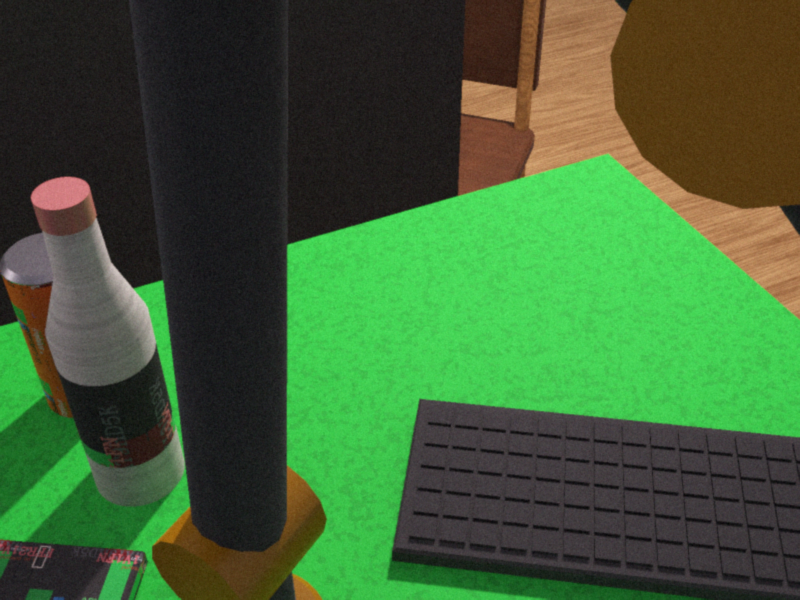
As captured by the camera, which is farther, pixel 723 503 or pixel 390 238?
pixel 390 238

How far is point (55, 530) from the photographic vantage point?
63.6cm

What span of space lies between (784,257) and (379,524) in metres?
1.87

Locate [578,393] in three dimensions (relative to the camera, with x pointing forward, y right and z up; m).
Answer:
(0.723, 0.131, -0.069)

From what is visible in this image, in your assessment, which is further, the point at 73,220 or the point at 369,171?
the point at 369,171

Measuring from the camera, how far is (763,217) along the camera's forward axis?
2375 mm

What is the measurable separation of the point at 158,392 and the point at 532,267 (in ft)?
1.17

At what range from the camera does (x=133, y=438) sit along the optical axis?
60.9 centimetres

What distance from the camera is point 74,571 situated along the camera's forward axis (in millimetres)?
599

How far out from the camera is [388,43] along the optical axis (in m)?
1.16

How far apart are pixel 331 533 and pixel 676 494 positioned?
224mm

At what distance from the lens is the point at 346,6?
43.63 inches

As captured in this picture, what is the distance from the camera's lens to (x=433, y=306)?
0.80m

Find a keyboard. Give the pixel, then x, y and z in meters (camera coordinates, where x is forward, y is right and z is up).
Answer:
[602,502], at (0.628, 0.130, -0.130)

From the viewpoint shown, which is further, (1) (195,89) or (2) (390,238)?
(2) (390,238)

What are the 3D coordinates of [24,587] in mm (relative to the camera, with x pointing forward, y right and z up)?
(591, -226, -173)

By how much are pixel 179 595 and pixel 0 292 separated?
2.474ft

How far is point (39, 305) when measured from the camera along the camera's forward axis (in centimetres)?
63.1
